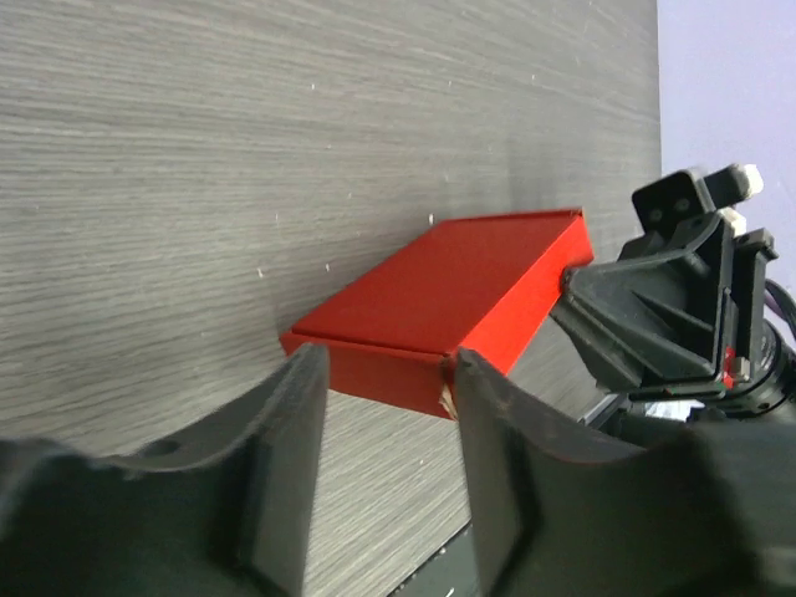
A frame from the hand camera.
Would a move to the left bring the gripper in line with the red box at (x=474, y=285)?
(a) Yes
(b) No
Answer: (b)
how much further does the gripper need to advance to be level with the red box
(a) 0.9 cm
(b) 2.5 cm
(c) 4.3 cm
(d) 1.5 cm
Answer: (c)
